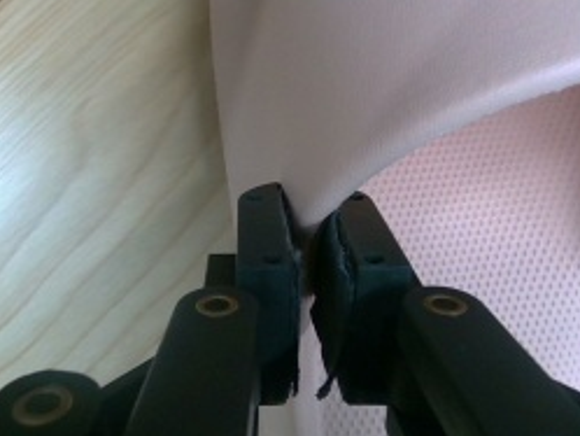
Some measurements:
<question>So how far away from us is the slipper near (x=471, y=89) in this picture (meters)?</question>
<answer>Estimated at 0.076 meters.</answer>
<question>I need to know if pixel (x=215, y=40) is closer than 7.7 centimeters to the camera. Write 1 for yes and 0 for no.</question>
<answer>0</answer>
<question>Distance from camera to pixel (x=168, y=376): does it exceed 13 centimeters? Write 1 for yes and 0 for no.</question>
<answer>0</answer>
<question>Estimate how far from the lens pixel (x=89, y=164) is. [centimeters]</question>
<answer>About 14.7 centimeters.</answer>
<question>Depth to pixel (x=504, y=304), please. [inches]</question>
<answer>Around 5.8 inches.</answer>
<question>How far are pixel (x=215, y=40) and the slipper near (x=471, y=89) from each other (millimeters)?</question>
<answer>My estimate is 91 millimeters.</answer>
